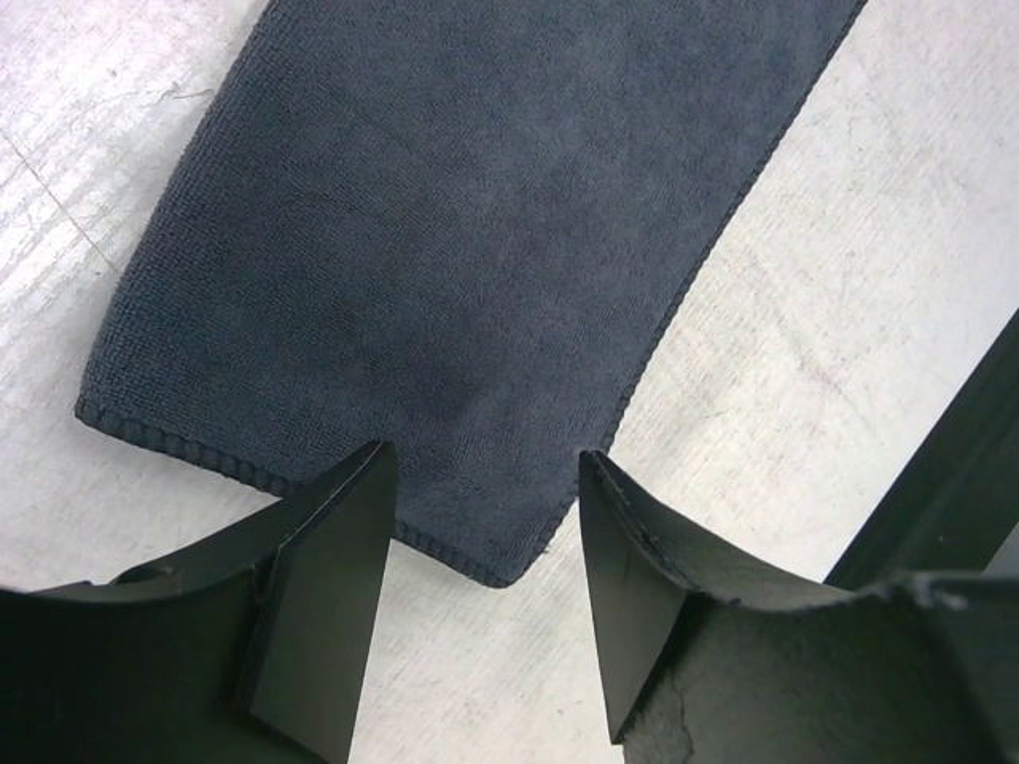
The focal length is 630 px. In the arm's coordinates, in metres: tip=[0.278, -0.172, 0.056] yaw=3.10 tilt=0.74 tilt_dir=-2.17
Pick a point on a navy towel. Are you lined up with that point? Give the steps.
Navy towel: pixel (440, 215)
Going straight down, the gripper lands at: (435, 415)
Gap right in the picture ≈ 0.005 m
Gap up in the picture ≈ 0.056 m
Picture right, in the arm's axes = (cos(yaw), sin(yaw)) = (cos(3.10), sin(3.10)) = (-0.999, 0.042)
Picture up, in the arm's axes = (-sin(yaw), cos(yaw)) = (-0.042, -0.999)
Move = gap right × picture right + gap up × picture up = 0.005 × (-0.999, 0.042) + 0.056 × (-0.042, -0.999) = (-0.007, -0.056) m
Target = tip + move = (0.278, -0.172) + (-0.007, -0.056) = (0.271, -0.228) m
Length of the move = √((-0.007)² + (-0.056)²) = 0.056 m
Lined up (within 0.02 m)? 0.056 ≥ 0.02, so no
